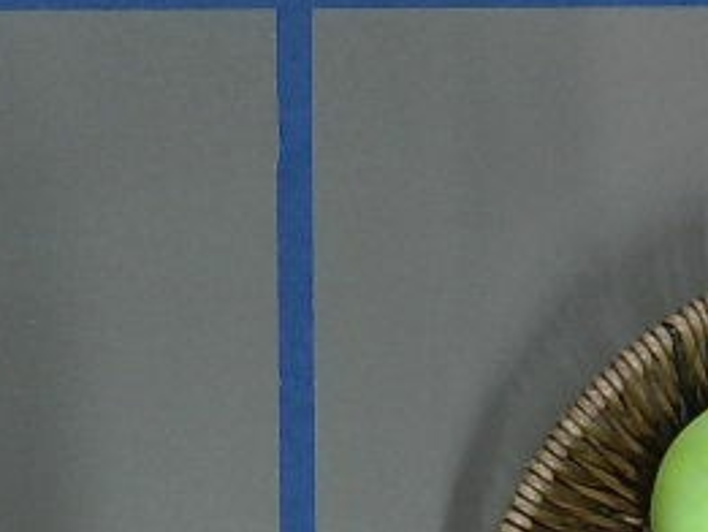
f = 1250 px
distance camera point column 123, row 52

Approximately 35.2 cm

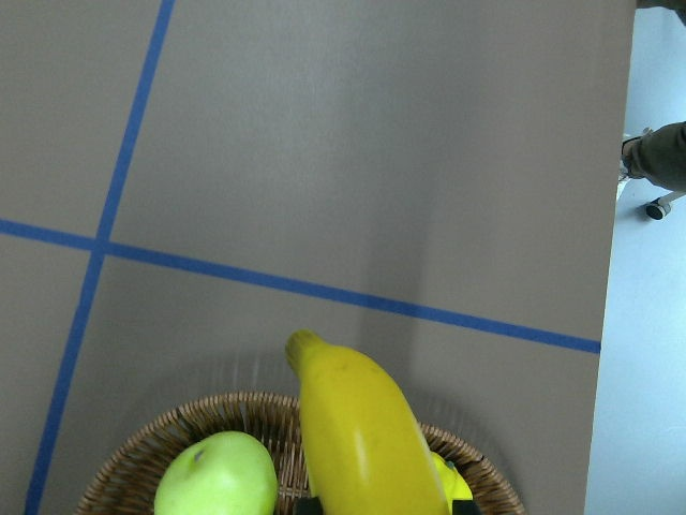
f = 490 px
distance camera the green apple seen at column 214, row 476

Approximately 29.6 cm

